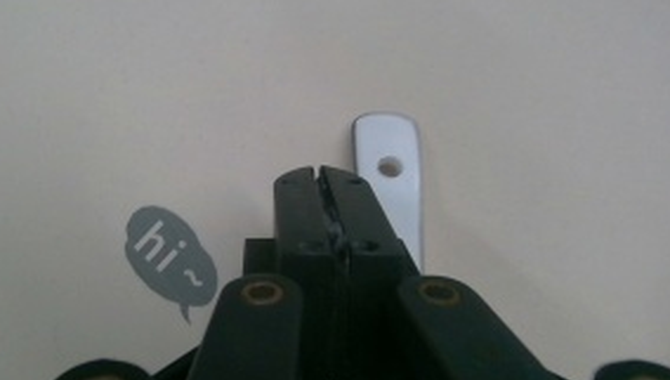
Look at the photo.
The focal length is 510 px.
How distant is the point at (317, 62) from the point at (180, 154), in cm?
5.0
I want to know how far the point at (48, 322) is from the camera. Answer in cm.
12.7
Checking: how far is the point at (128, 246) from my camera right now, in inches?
5.3
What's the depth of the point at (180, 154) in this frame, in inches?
5.7
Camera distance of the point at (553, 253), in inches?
5.5
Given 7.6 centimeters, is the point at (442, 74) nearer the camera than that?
no
